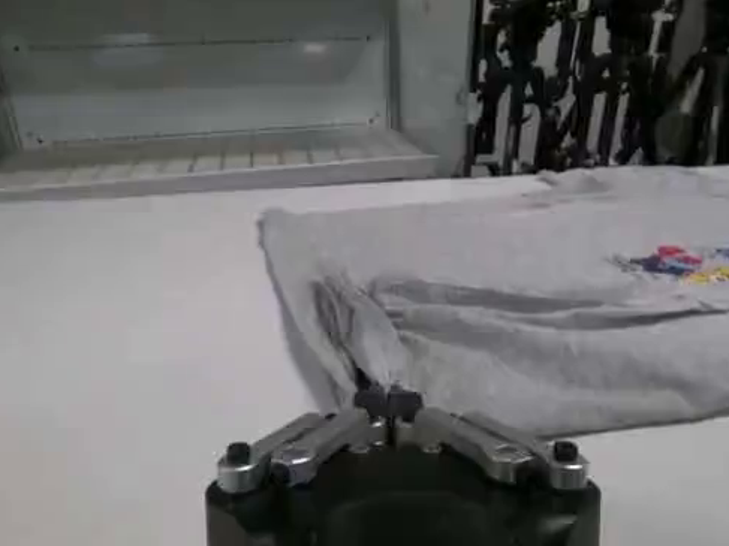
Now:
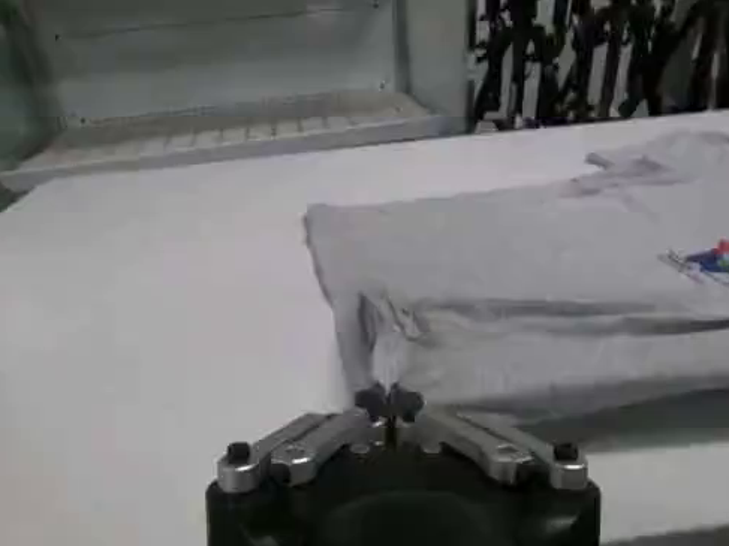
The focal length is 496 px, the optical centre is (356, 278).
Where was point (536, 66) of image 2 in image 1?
[535, 110]
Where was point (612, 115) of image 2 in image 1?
[610, 164]
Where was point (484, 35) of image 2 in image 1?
[482, 74]
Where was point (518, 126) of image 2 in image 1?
[516, 171]
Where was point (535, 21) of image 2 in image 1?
[534, 64]
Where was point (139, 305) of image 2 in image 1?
[30, 399]
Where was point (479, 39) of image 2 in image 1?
[480, 79]
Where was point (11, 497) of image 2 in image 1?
out of view
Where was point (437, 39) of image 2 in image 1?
[434, 74]
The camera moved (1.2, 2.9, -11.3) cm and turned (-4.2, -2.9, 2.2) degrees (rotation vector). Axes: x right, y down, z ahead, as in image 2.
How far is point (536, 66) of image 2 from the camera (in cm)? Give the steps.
In image 1: (535, 110)
Lens distortion: small
Without the rotation = (535, 110) rotated by (4.2, 2.9, -2.2) degrees = (562, 57)
Disparity in x = 562 − 536 = 26 px
Pixels from centre = 562 − 356 = 206 px
Depth = (focal length × move right − pixels from centre × move ahead) ÷ disparity = (496 × 1.2 − 206 × (-11.3)) ÷ 26 = (595.2 − (-2327.8)) ÷ 26 = 2923 ÷ 26 = 112.4 cm
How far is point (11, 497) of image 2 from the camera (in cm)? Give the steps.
In image 1: out of view, so can't triangulate
Estimated depth ≈ 23.4 cm
